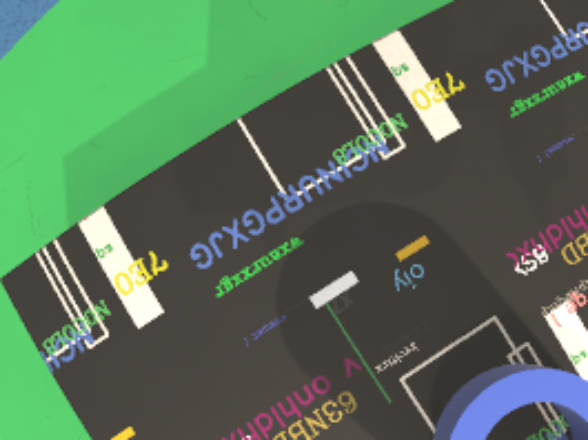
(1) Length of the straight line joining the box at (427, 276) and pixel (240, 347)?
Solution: Roughly 5.2 cm
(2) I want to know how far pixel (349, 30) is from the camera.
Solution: Roughly 25.5 cm
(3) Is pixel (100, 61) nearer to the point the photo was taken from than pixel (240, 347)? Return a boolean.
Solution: False
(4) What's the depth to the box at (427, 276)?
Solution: Roughly 17.9 cm
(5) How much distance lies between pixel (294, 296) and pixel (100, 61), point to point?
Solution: Roughly 13.5 cm
